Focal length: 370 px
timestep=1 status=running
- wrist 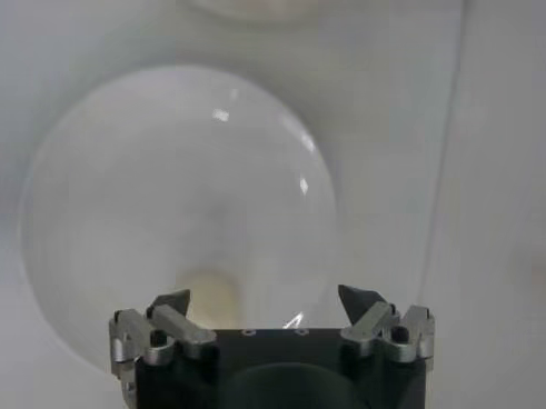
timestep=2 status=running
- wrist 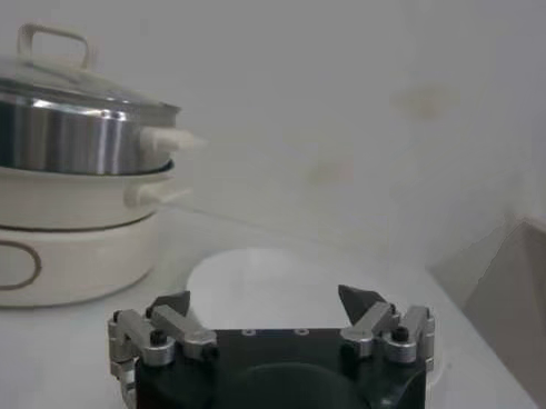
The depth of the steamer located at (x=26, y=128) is 0.299 meters.
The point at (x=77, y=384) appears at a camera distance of 0.288 meters.
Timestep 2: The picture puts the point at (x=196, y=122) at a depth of 0.750 meters.
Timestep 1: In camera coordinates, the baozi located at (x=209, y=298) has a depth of 0.382 meters.
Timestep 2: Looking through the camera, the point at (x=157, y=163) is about 0.410 meters away.
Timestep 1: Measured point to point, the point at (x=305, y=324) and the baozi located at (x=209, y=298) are 0.119 meters apart.
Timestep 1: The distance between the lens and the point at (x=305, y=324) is 0.425 meters.
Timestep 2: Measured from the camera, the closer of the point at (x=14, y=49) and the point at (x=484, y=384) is the point at (x=484, y=384).
